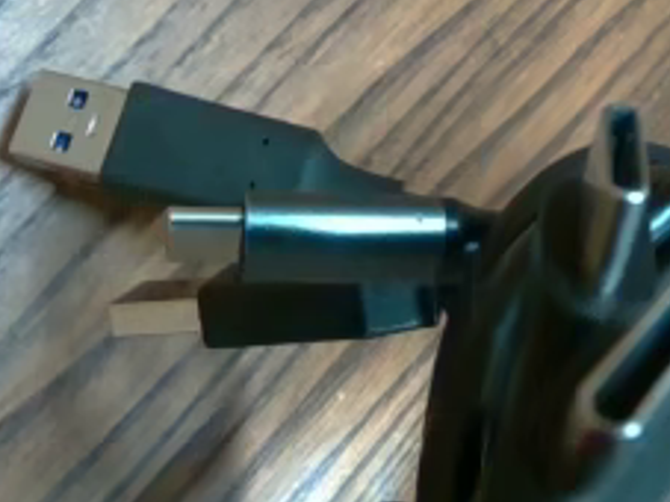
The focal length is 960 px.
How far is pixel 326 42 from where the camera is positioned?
15.9 centimetres

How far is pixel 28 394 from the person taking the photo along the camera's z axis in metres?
0.141

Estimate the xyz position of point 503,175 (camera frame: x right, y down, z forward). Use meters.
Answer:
(0.032, -0.014, 0.178)

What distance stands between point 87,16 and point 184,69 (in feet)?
0.051

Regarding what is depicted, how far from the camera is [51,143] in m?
0.135

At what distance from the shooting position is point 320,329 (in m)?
0.128

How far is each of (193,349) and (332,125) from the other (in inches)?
1.66

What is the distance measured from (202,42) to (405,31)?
0.121ft

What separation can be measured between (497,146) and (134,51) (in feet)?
0.223

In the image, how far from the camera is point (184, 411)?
0.497ft

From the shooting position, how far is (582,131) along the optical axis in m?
0.187

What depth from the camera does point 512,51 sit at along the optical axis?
0.583 feet

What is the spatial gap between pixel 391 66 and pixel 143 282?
0.181ft

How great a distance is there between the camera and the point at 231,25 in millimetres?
151

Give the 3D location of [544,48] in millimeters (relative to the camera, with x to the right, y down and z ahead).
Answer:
(41, -39, 181)

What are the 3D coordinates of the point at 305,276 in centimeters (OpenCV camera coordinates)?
(-0.3, 0.3, 10.7)

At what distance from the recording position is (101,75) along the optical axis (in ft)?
0.468
